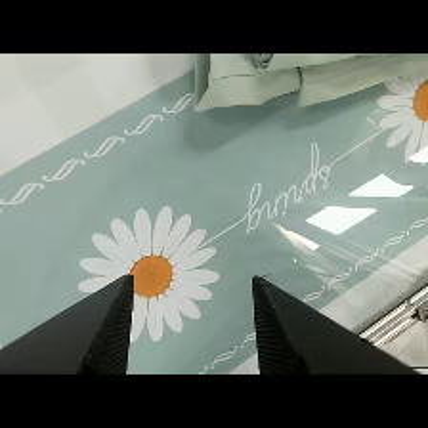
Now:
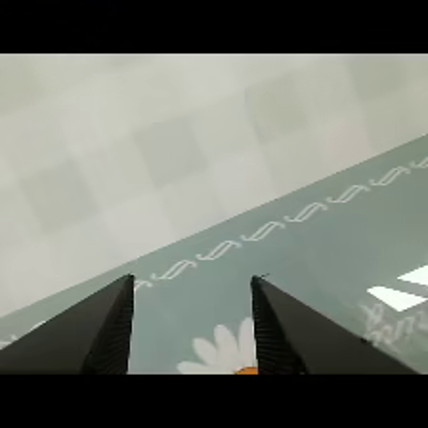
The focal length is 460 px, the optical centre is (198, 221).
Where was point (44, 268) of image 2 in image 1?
out of view
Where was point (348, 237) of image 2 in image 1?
[225, 123]
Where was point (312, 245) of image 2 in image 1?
[193, 133]
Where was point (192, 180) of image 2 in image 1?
[68, 79]
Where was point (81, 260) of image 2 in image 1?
out of view
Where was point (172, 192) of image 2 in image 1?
[51, 92]
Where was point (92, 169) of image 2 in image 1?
out of view
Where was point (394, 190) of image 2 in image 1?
[259, 75]
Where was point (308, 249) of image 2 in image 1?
[190, 137]
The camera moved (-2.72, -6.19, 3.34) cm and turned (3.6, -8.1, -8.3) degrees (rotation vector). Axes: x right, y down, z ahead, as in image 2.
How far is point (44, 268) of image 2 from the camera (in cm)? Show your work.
Match in image 1: out of view, so can't triangulate
Depth ≈ 30.6 cm
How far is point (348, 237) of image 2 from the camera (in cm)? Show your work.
Match in image 1: (225, 123)
Lens distortion: small
Corrected for the turn = (225, 123) rotated by (-3.6, 8.1, 8.3) degrees = (302, 161)
Disparity in y = 161 − 237 = -76 px
Pixels from centre = 161 − 221 = -60 px
Depth = (focal length × move down − pixels from centre × move ahead) ÷ disparity = (460 × (-6.19) − (-60) × 3.34) ÷ (-76) = (-2847.4 − (-200.4)) ÷ (-76) = -2647 ÷ (-76) = 34.8 cm
